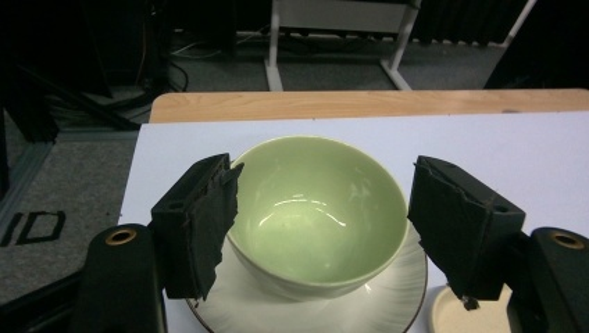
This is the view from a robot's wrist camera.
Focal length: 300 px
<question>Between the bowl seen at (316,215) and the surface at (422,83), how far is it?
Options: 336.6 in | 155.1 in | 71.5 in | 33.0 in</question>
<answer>71.5 in</answer>
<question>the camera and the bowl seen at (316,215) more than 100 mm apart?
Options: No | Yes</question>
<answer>Yes</answer>
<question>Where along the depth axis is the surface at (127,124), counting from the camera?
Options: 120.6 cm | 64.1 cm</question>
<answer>120.6 cm</answer>
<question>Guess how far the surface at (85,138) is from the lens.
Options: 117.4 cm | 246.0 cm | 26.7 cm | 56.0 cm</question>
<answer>117.4 cm</answer>
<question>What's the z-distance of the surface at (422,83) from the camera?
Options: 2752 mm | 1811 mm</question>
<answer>1811 mm</answer>
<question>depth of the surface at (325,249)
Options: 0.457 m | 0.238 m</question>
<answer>0.238 m</answer>
